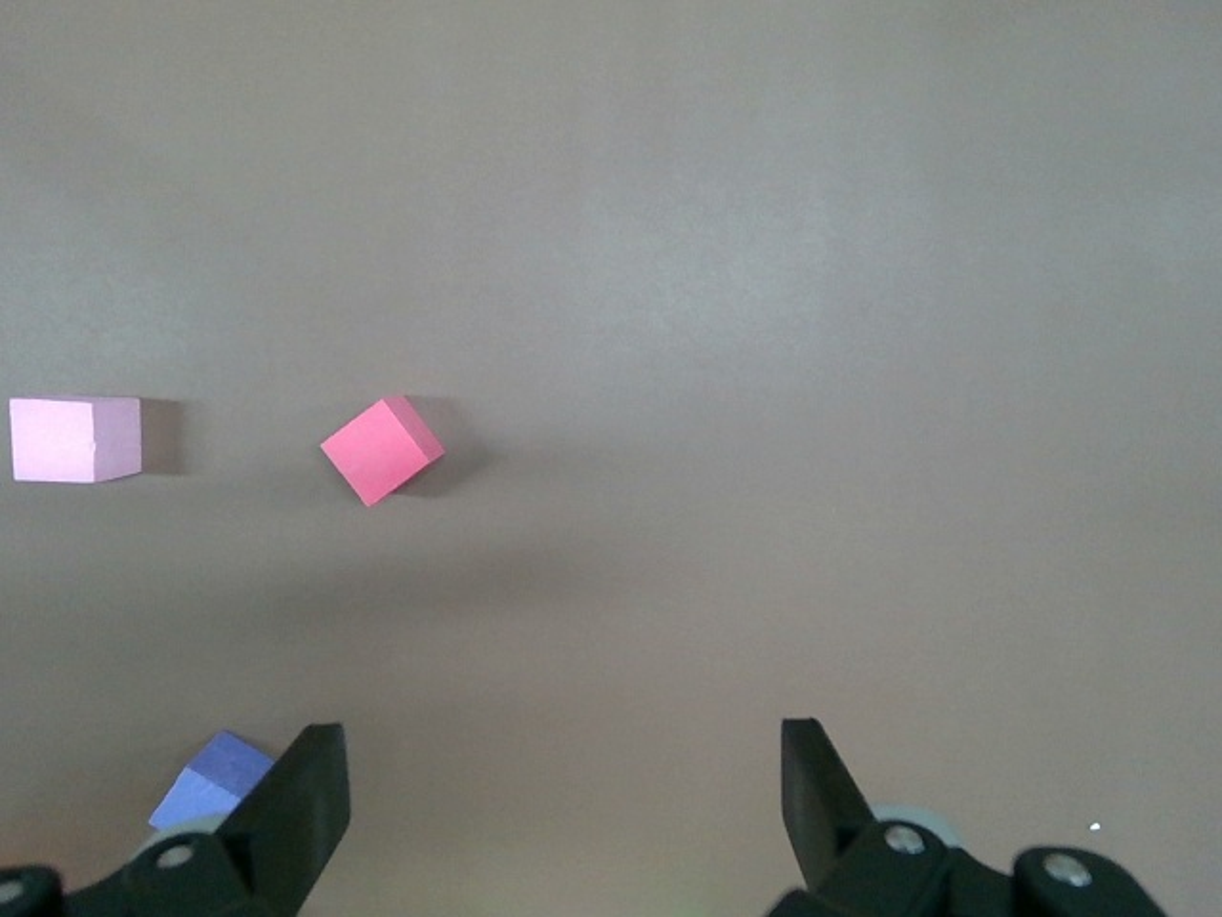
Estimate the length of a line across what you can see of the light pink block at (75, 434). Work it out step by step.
Actual size ≈ 6.3 cm
Opposite edges: (75, 398), (75, 482)
Apparent size = 482 − 398 = 84 px
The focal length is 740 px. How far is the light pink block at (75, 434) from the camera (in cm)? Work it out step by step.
Distance = focal length × actual size ÷ apparent size = 740 × 6.3 ÷ 84 = 55.5 cm
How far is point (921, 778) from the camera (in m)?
0.670
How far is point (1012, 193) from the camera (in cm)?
59.1
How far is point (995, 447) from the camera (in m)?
0.623
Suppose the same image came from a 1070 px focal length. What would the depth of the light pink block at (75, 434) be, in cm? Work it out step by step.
Distance = focal length × actual size ÷ apparent size = 1070 × 6.3 ÷ 84 = 80.2 cm
